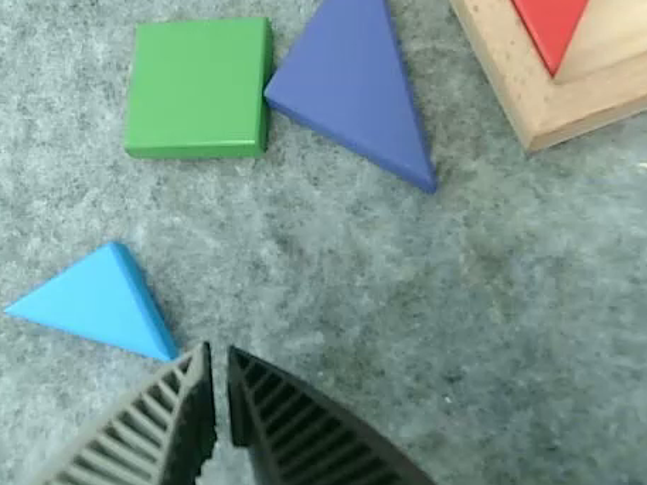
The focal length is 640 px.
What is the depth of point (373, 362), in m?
0.144
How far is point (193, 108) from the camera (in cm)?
16.0
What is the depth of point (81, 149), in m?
0.169
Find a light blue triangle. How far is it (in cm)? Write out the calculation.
Location: (95, 301)
Endpoints: (89, 338), (117, 243)
Span in the image = sqrt((117 - 89)^2 + (338 - 243)^2) = 99 px
Actual span ≈ 2.3 cm
Distance from the camera = focal length * actual span / span in the image = 640 * 2.3 / 99 = 14.9 cm
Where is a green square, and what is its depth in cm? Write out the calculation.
Location: (196, 85)
Endpoints: (198, 20), (198, 158)
Span in the image = 158 - 20 = 138 px
Actual span ≈ 3.6 cm
Distance from the camera = focal length * actual span / span in the image = 640 * 3.6 / 138 = 16.7 cm
